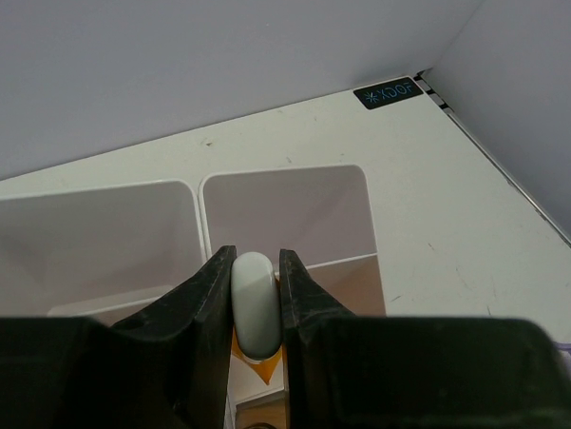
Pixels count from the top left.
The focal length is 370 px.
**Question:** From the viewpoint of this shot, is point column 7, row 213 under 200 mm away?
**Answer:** Yes.

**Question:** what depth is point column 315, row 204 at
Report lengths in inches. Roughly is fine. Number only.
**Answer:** 9

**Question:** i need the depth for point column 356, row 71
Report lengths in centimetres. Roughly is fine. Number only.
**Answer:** 45

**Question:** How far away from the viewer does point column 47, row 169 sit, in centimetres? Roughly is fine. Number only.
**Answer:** 30

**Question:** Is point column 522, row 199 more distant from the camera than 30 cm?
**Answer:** Yes.

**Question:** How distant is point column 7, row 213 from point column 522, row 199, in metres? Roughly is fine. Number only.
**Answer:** 0.50

